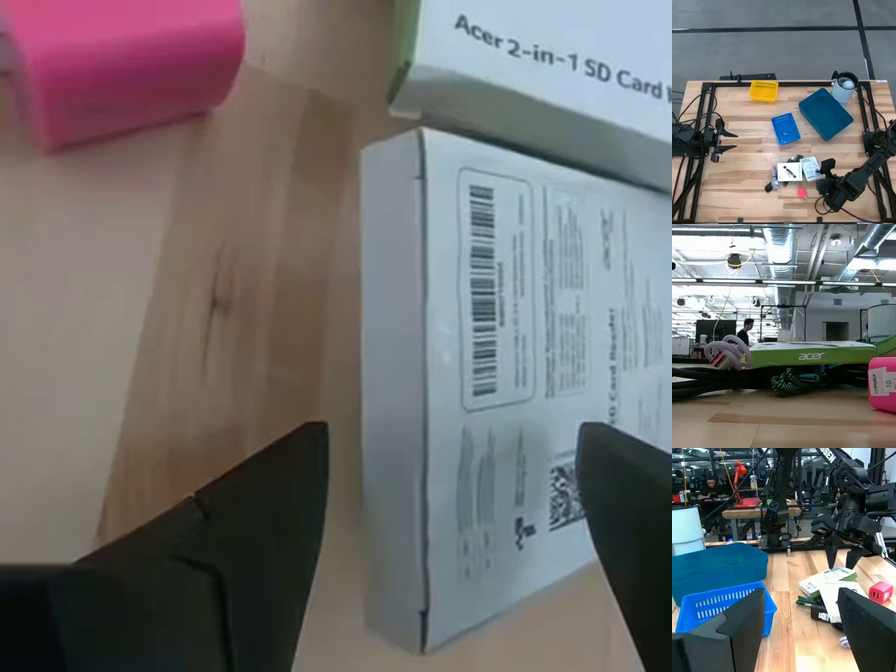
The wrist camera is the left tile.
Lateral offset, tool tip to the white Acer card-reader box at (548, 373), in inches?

right 0.7 inches

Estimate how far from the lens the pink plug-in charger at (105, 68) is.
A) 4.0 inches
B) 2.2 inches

A

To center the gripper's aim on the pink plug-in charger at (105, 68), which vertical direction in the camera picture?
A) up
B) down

A

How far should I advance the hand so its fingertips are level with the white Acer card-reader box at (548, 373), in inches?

0.4 inches

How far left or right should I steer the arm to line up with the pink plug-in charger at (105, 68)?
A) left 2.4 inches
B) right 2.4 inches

A

